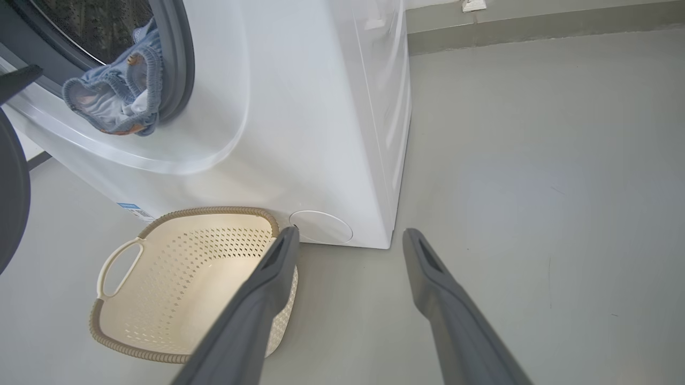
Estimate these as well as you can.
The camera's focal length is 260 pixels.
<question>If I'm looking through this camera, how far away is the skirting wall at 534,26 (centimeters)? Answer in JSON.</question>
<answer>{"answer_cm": 69.3}</answer>
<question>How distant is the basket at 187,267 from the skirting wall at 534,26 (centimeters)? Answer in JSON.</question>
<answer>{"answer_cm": 105.3}</answer>
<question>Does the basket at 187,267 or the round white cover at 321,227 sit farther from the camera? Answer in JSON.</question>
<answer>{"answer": "basket"}</answer>
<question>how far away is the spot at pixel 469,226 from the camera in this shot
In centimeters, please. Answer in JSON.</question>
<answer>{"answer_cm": 44.4}</answer>
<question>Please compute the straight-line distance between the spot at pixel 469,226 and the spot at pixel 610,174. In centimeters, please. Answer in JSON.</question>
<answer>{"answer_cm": 25.9}</answer>
